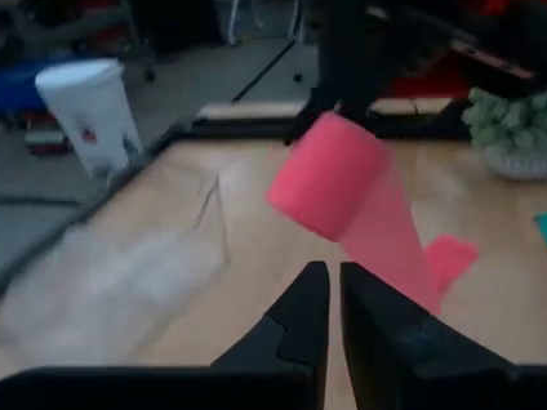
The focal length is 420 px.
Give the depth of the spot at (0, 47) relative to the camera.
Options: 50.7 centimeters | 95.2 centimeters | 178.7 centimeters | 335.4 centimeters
335.4 centimeters
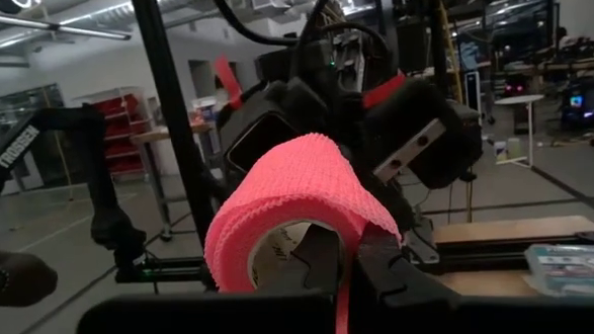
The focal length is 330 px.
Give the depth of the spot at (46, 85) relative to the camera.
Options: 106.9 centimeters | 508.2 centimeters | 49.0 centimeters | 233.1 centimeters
508.2 centimeters
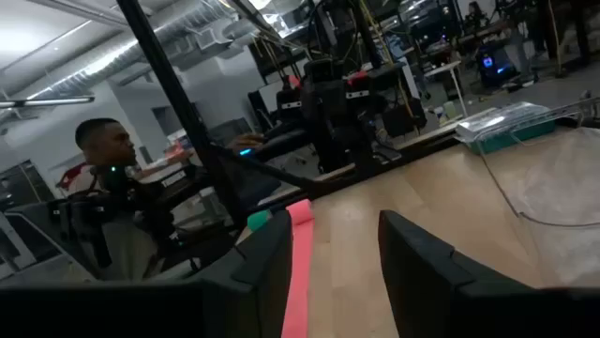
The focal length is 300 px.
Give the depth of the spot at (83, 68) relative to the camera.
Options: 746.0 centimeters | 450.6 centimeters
450.6 centimeters
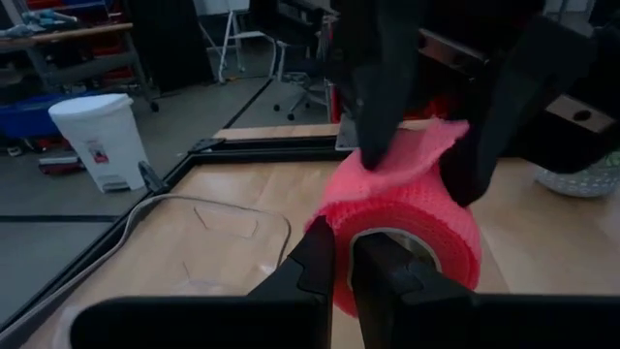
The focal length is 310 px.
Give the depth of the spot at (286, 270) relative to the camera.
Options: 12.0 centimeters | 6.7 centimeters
6.7 centimeters
